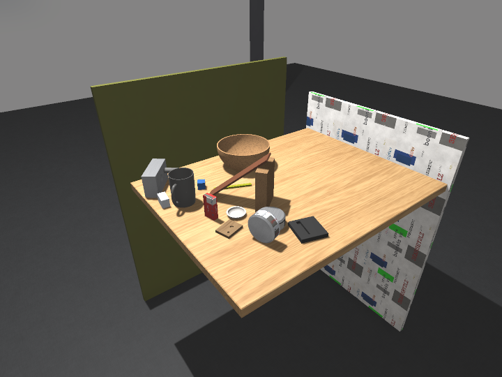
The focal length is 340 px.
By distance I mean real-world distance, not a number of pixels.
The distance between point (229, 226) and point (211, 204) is 8 centimetres.
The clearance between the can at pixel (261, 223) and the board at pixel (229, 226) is 4 centimetres.
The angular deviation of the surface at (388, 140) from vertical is 0°.
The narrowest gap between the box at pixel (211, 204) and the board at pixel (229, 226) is 4 centimetres.
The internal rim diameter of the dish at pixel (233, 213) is 5 centimetres.
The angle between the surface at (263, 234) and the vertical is 0°.
